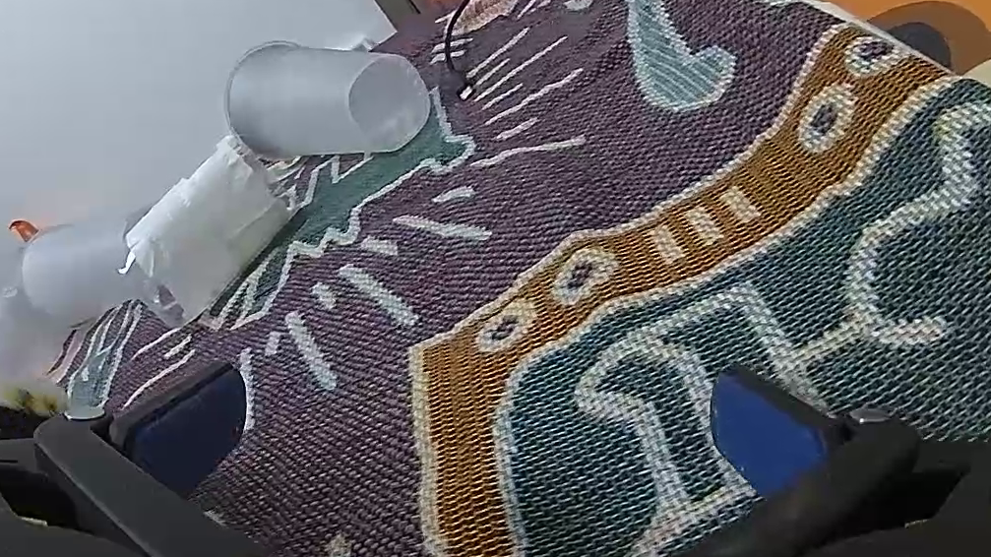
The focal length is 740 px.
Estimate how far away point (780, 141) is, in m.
0.201
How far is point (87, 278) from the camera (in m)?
0.476
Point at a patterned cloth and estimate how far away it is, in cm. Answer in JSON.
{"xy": [688, 172], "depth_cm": 22.4}
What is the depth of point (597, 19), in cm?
35.7
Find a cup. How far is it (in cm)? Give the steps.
Pixel: (294, 101)
Endpoints: (327, 49), (327, 154)
Size in the image = 154 - 49 = 105 px
True size: about 6.2 cm
Distance = focal length * true size / size in the image = 740 * 6.2 / 105 = 43.7 cm
